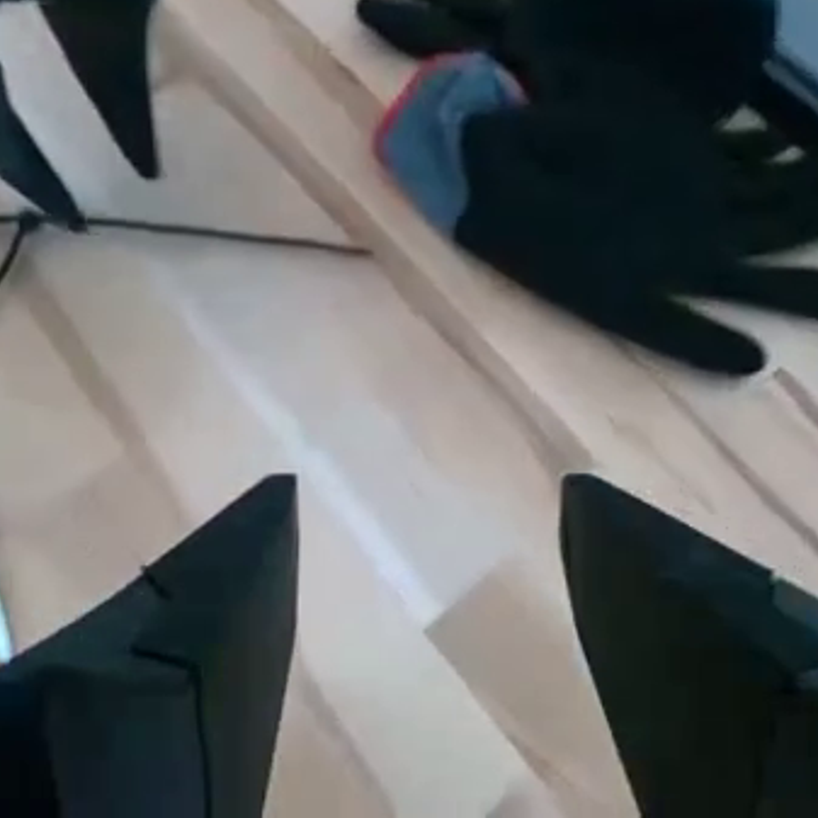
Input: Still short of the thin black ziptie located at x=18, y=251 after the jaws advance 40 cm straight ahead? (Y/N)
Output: N
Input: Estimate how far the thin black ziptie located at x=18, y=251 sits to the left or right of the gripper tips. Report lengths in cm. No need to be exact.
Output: 15 to the left
